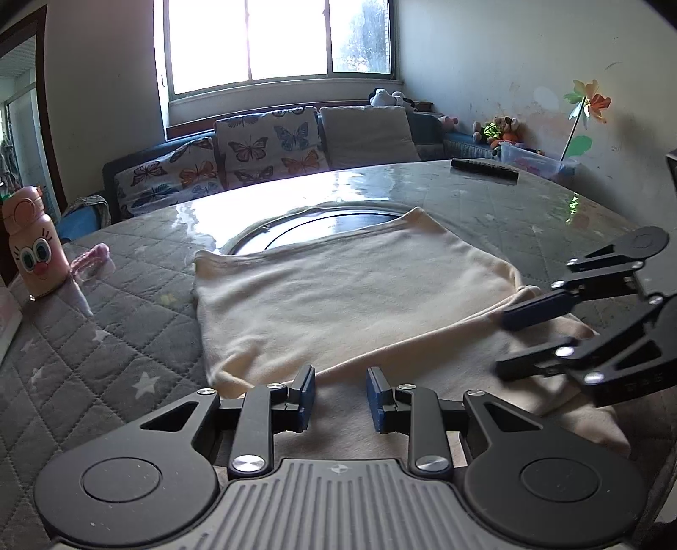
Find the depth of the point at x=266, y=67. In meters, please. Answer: I'd say 2.070 meters.
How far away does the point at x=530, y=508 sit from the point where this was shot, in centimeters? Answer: I'd estimate 4.1 centimeters.
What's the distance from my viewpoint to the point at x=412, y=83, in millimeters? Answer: Roughly 2338 millimeters from the viewpoint.
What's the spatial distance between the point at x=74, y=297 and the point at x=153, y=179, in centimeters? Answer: Estimated: 144.0 centimeters.
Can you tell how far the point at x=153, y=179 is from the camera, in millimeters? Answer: Estimated at 1386 millimeters.
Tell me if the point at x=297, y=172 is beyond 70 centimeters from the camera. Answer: yes
